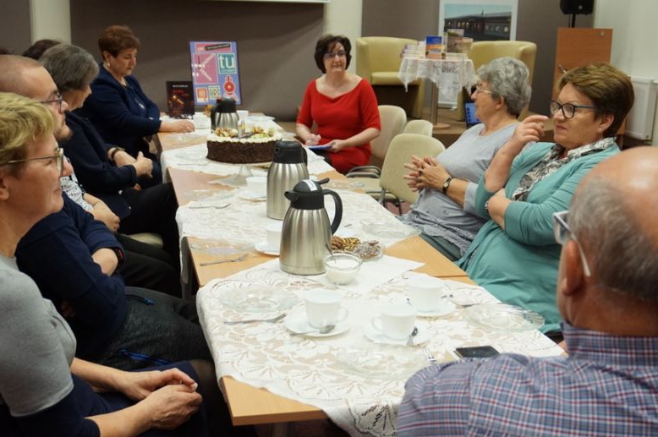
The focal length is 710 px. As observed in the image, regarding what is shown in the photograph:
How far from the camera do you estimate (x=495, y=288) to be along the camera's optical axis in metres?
2.33

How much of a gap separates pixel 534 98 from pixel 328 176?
586 cm

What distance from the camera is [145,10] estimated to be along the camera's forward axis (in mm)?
7083

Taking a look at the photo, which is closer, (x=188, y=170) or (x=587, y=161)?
(x=587, y=161)

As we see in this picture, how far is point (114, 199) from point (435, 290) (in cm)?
202

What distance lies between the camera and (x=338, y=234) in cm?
235

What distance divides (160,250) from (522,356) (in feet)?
7.66

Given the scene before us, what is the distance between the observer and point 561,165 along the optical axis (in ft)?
7.84

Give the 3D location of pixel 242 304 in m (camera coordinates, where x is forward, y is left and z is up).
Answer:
(1.72, 0.21, -0.21)

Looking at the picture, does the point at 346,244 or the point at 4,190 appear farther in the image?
the point at 346,244

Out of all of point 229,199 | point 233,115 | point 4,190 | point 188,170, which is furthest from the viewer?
point 233,115

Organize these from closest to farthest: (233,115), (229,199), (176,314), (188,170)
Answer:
(176,314) → (229,199) → (188,170) → (233,115)

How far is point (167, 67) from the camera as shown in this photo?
7271 mm

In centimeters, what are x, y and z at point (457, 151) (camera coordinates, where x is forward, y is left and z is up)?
(300, -54, 28)

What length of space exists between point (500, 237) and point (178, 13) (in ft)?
18.3

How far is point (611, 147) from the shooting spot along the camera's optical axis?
2289 mm

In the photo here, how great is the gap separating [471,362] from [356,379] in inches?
15.4

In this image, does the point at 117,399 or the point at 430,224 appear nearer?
the point at 117,399

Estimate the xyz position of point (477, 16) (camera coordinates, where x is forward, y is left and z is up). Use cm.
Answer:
(779, -162, 220)

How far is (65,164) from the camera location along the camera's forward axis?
7.37 feet

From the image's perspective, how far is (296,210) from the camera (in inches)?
76.9

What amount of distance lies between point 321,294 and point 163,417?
17.0 inches

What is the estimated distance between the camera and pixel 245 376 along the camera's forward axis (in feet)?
4.55
